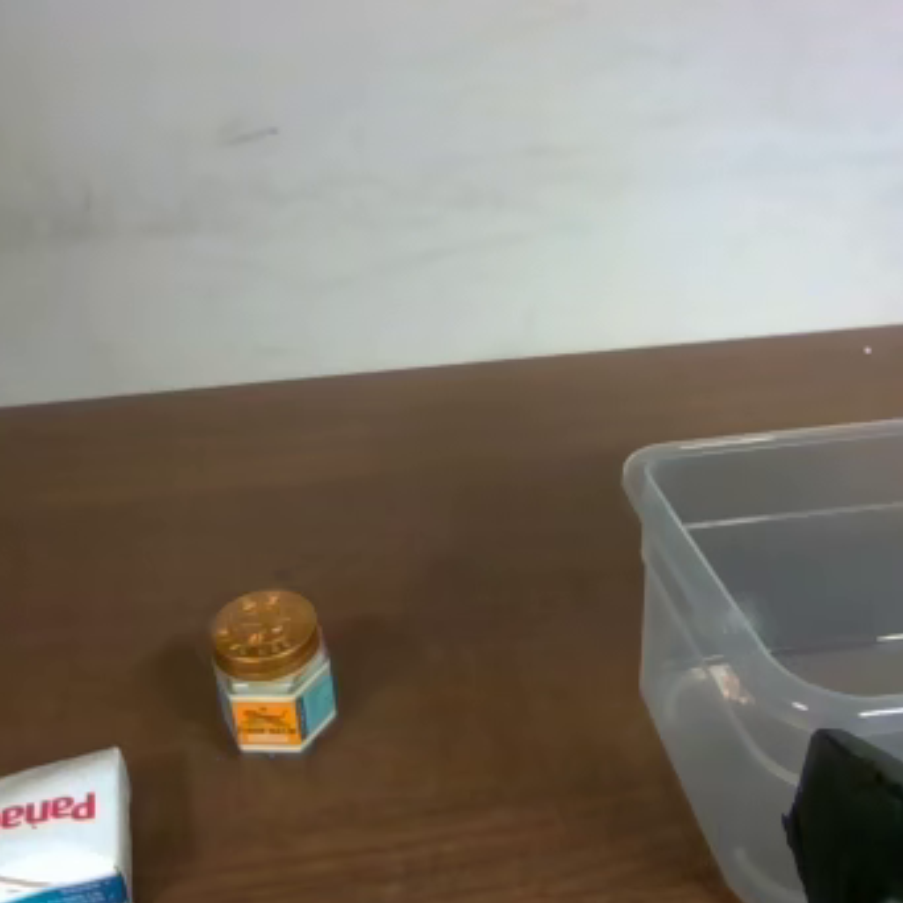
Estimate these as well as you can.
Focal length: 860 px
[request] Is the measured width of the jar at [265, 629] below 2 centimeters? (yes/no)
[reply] no
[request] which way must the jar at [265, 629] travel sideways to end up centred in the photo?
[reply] right
